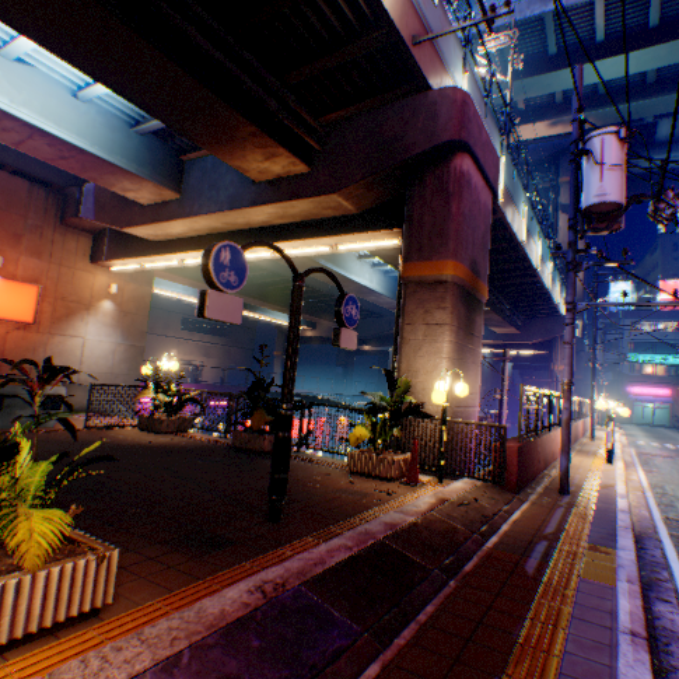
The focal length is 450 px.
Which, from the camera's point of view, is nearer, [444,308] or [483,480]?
[483,480]

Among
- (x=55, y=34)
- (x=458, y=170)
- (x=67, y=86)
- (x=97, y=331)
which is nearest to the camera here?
(x=55, y=34)

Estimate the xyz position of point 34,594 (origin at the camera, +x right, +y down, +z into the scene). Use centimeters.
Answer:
(-191, 160, 289)

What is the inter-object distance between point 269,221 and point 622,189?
32.5 feet

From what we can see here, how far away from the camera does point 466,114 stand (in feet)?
35.2

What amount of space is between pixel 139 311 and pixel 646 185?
49473 mm

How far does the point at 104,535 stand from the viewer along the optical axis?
4.79 m

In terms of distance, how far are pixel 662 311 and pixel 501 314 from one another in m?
42.7

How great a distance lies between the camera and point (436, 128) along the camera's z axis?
10649mm

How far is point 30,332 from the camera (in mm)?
18639

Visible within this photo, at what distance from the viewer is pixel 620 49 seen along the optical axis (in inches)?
1044

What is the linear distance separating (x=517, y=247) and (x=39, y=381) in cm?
2289

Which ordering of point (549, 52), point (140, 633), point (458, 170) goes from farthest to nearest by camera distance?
point (549, 52)
point (458, 170)
point (140, 633)

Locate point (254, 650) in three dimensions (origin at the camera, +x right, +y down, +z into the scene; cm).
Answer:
(-56, 207, 302)

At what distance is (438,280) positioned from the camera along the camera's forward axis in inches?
425

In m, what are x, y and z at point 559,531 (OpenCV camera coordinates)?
(3.40, 2.95, 6.82)

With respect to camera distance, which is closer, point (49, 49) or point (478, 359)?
point (49, 49)

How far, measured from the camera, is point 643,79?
30.1 meters

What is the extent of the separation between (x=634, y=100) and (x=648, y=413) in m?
48.6

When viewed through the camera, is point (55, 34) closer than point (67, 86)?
Yes

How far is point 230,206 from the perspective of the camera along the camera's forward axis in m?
14.1

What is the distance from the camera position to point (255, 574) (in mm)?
3975

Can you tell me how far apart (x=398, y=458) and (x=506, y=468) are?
229 cm
